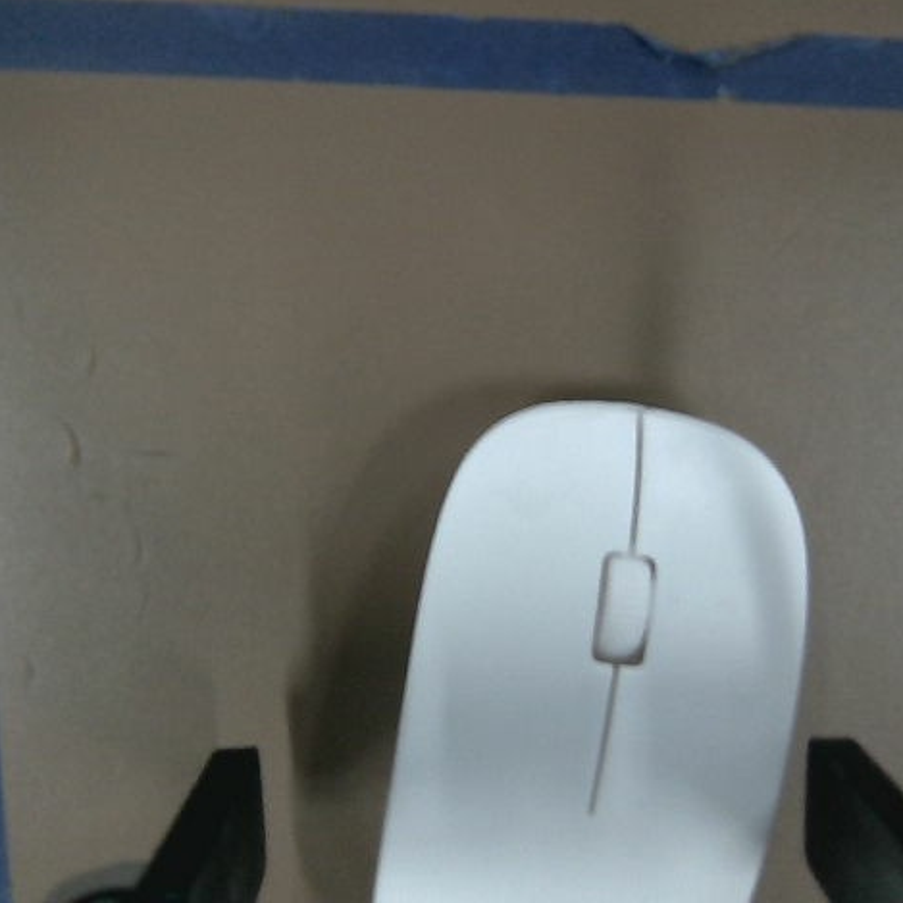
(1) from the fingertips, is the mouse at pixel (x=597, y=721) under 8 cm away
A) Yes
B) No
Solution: A) Yes
